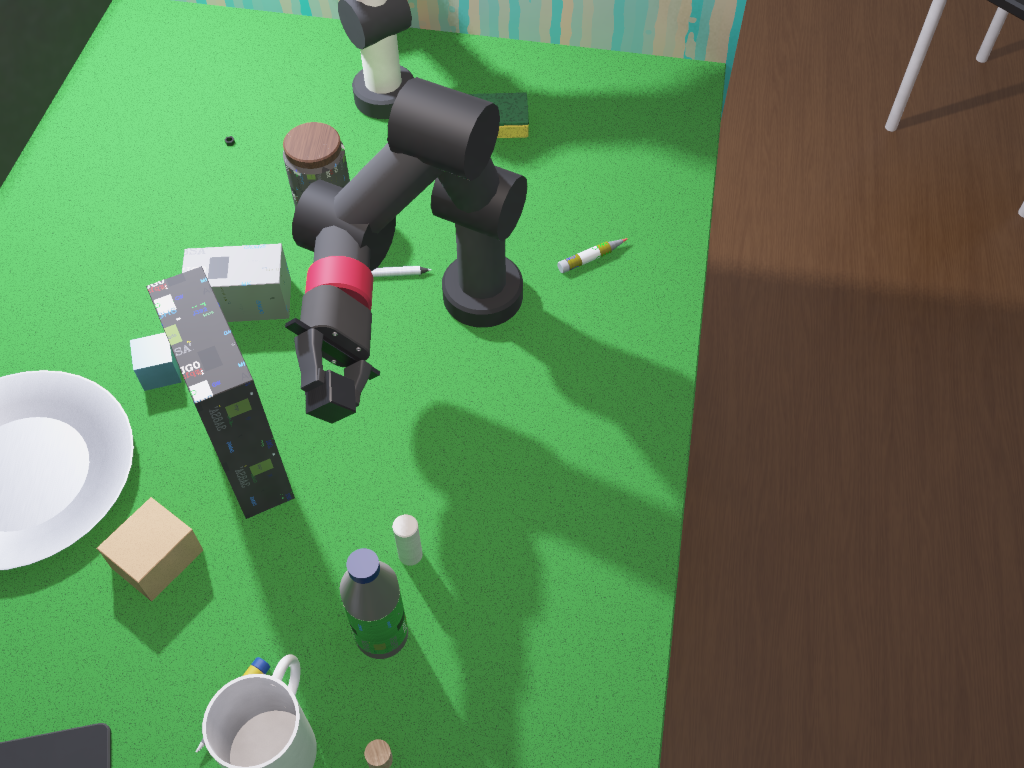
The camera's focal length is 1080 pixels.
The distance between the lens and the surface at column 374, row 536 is 1.22 meters.
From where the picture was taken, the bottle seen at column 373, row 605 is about 1.03 meters away.
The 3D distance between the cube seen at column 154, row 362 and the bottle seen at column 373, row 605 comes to 0.46 meters.
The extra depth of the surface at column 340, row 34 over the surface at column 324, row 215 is 0.54 meters.
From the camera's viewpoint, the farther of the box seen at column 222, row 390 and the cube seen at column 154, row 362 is the cube.
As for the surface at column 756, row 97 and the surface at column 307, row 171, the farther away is the surface at column 756, row 97.
